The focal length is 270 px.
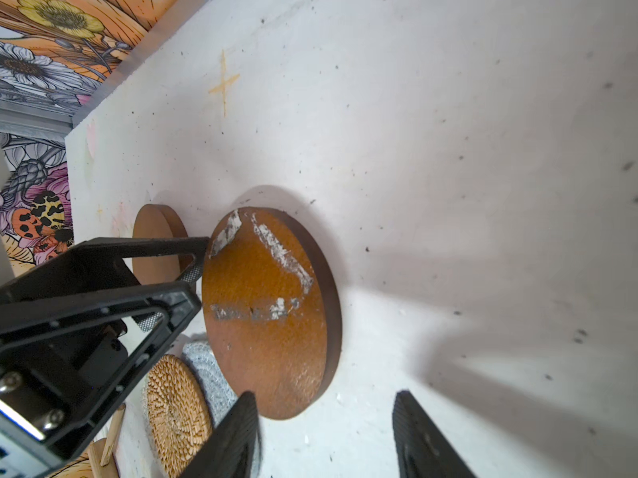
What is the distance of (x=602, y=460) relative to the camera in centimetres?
6.8

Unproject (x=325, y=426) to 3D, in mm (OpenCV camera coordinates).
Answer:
(4, 88, 130)

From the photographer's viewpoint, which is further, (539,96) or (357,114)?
(357,114)

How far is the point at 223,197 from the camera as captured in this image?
0.180 metres

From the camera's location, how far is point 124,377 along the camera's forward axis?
12.2 cm

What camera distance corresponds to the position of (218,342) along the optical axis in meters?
0.171

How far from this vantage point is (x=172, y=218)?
218 millimetres

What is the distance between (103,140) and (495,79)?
423 millimetres

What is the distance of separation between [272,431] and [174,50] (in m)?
0.261

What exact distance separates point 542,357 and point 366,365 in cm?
6.2

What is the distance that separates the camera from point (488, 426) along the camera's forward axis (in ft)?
0.280

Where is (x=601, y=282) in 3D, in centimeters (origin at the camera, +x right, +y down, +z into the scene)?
(7.4, 1.1, 6.8)

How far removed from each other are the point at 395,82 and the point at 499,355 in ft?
0.314

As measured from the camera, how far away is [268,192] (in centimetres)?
15.1

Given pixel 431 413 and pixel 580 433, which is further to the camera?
pixel 431 413

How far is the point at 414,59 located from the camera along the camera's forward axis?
97 mm

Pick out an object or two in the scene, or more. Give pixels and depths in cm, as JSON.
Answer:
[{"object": "scuffed brown disc", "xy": [268, 306], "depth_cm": 13.6}]

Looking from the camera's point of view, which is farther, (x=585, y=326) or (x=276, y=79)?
(x=276, y=79)
